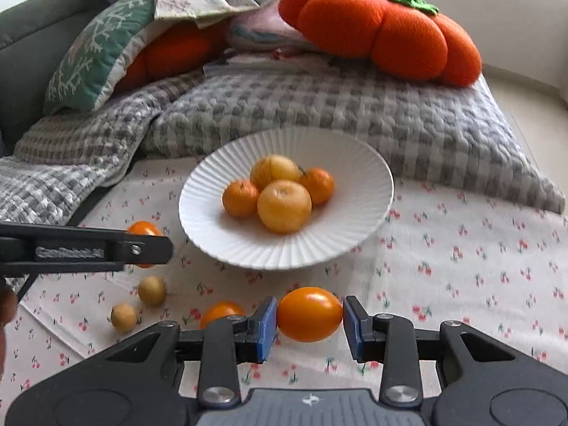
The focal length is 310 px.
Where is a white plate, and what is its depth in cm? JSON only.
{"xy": [338, 225], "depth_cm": 28.1}
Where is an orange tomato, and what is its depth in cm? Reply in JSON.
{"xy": [310, 312], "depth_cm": 13.1}
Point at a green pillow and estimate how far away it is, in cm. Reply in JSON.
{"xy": [99, 58], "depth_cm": 39.1}
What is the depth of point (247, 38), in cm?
53.1
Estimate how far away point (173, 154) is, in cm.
41.6
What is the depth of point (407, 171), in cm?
35.0
